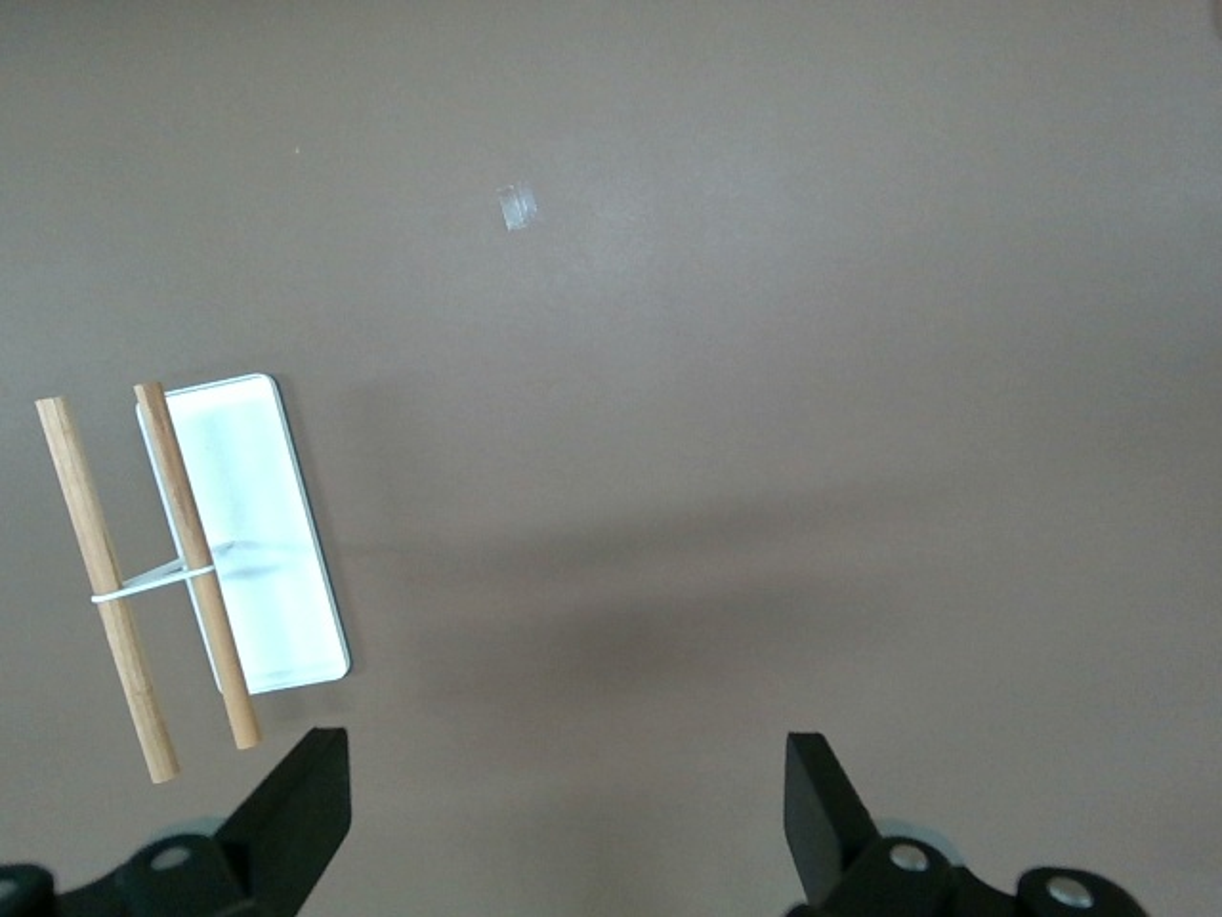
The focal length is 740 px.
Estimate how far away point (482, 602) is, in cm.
57.2
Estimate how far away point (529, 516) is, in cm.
56.2
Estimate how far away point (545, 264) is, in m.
0.535
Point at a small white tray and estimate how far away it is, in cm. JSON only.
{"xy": [231, 425], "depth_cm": 55.7}
